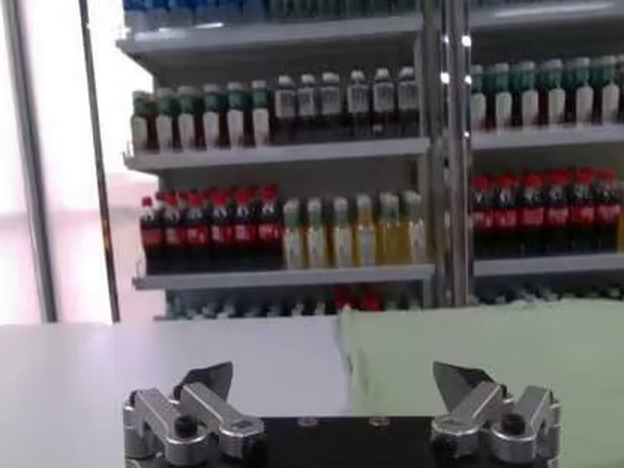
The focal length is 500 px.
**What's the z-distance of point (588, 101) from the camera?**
Approx. 138.5 cm.

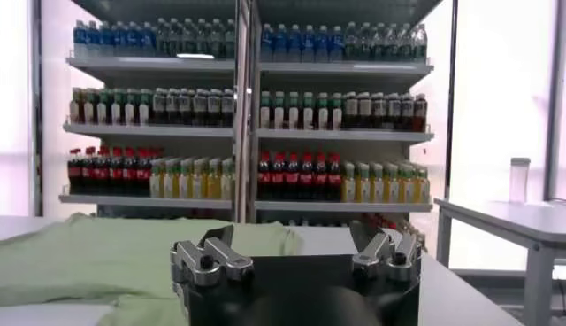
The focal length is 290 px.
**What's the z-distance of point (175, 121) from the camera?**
Approx. 149.6 cm.

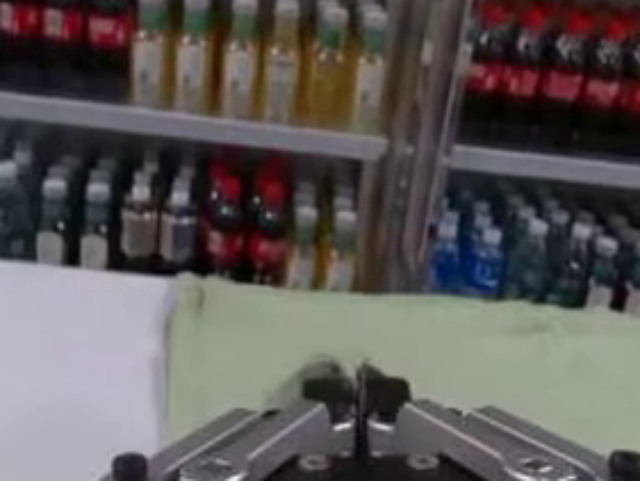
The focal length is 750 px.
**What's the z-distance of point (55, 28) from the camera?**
Approx. 115.1 cm.

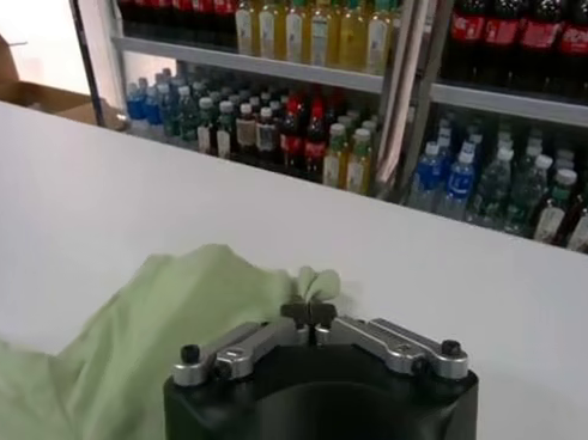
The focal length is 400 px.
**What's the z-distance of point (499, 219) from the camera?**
Approx. 99.1 cm.

